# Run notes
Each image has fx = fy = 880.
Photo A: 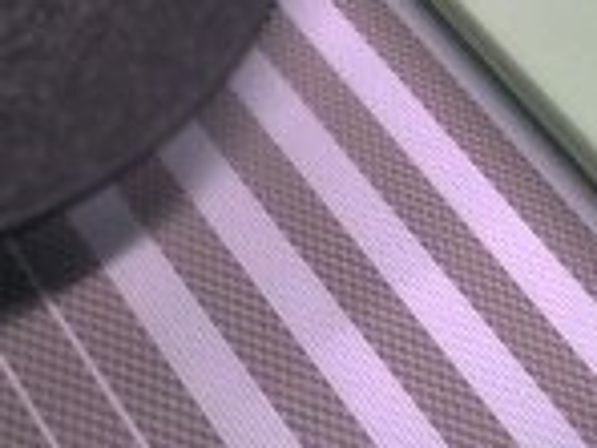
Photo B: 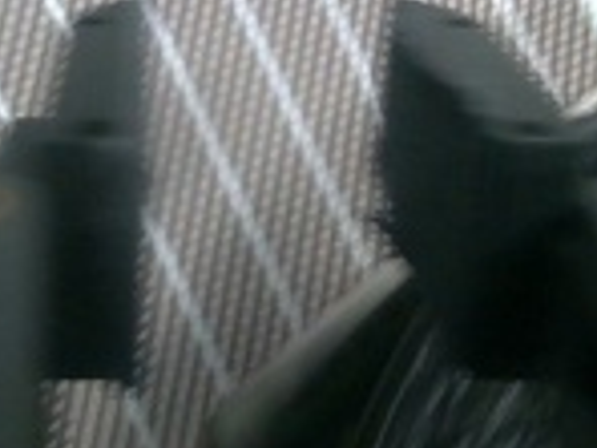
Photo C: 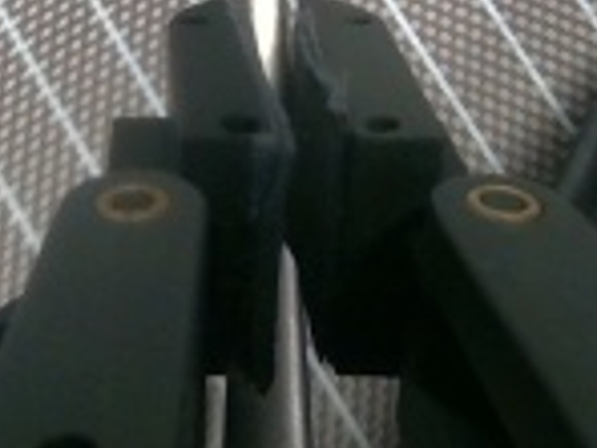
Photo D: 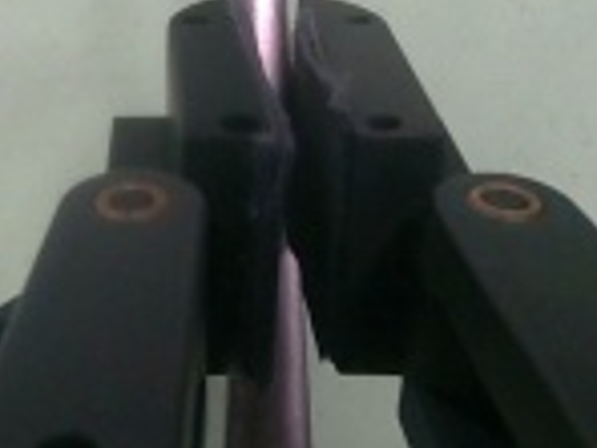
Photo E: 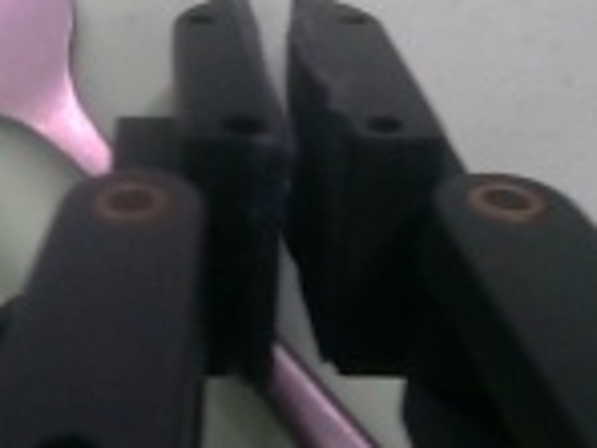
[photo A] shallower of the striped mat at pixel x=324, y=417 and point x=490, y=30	the striped mat at pixel x=324, y=417
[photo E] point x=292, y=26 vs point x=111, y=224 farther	point x=292, y=26
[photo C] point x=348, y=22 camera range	0.102 metres
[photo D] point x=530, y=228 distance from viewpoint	0.078 metres
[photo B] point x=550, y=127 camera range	0.084 metres
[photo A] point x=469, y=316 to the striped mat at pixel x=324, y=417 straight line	0.036 metres
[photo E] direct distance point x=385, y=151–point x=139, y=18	0.043 metres
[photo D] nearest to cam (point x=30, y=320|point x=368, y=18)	point x=30, y=320
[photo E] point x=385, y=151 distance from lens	0.082 metres
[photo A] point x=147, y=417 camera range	0.155 metres
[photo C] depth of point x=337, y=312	0.089 metres
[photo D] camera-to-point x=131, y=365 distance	0.061 metres
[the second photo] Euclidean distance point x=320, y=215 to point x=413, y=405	0.034 metres
